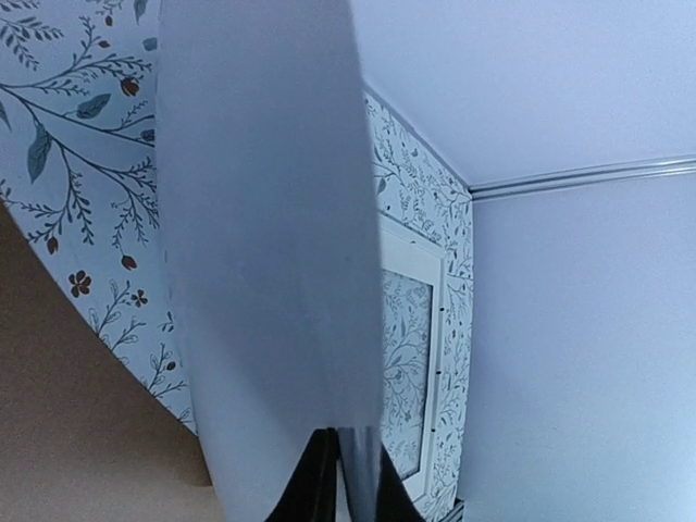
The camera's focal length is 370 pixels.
**What is the distance between the camera and point (459, 439)? No need to be exact.**
The distance from the camera to point (459, 439) is 67 cm.

**In this image, which is closer: point (326, 501) or point (482, 483)?**
Weighing point (326, 501) against point (482, 483) for camera distance, the nearer is point (326, 501).

**Tell me the distance between the camera and point (361, 488). No need to be exact.**
The distance between the lens and point (361, 488) is 6 cm.

**Distance of point (40, 243) relative to point (361, 488)? No need to be exact.**
In the real scene, point (361, 488) and point (40, 243) are separated by 23 cm, point to point.

**What's the distance from my viewpoint to point (40, 243)? No need to be exact.**
In this image, the depth of point (40, 243) is roughly 18 cm.

